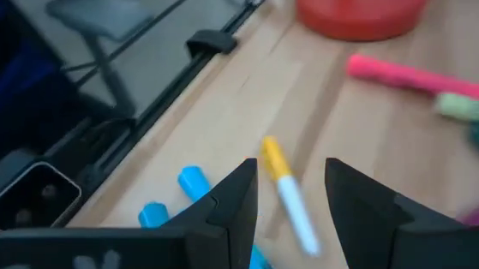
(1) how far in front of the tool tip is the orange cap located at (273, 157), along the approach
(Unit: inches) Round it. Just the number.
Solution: 3
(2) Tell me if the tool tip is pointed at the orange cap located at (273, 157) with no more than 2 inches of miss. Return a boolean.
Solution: True
